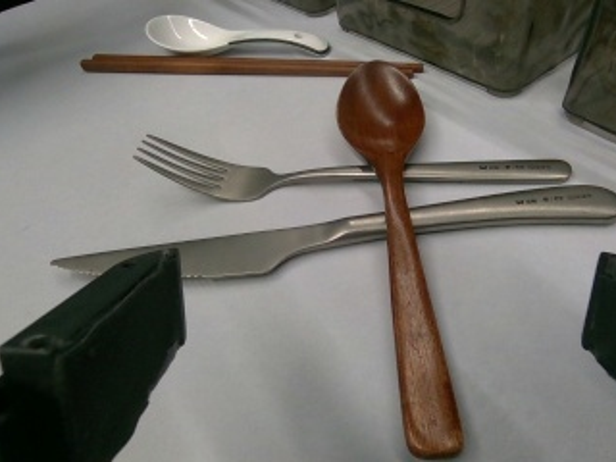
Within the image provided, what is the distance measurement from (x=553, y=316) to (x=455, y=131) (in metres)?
0.10

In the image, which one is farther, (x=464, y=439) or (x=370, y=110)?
(x=370, y=110)

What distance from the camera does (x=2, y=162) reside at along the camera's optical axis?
10.48 inches

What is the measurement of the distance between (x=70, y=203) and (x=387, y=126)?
0.17 m

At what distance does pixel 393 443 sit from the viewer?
0.12 meters

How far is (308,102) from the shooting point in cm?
24.1

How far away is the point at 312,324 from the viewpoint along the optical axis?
0.15m

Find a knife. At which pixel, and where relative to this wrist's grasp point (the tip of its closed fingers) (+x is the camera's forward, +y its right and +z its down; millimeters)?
(318, 235), offset (57, -13, -5)

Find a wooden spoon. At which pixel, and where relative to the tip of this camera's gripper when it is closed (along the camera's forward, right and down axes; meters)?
(395, 239), offset (0.042, 0.015, -0.003)

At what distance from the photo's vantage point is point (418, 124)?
0.19 meters

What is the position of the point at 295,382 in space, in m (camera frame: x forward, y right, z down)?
(0.135, -0.004, 0.048)

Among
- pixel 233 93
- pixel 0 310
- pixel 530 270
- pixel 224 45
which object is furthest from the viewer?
pixel 224 45

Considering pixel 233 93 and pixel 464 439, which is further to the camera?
pixel 233 93

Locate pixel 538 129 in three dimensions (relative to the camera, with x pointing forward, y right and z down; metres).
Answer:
(0.188, 0.108, -0.048)

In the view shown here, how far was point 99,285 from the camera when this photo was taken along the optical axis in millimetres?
71

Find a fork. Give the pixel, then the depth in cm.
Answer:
[318,176], 19.0 cm

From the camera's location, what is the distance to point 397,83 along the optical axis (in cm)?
19.7

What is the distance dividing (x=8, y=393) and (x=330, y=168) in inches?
5.96

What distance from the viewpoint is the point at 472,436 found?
0.11 metres

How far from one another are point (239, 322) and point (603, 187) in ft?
0.48
